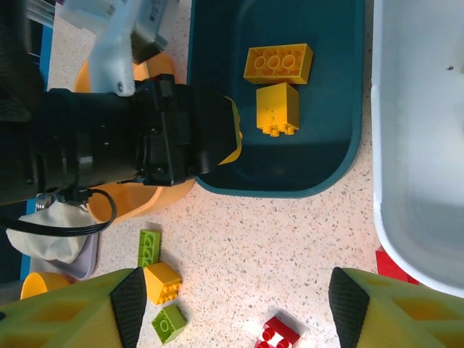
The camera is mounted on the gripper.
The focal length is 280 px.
Query: Left or right: which way does the white tub @ (420,145) travel to reach the dark teal tub @ (290,181) in this shot?
Result: left
Query: Would going 17 in forward leave the gripper's fingertips short of the dark teal tub @ (290,181)?
Result: no
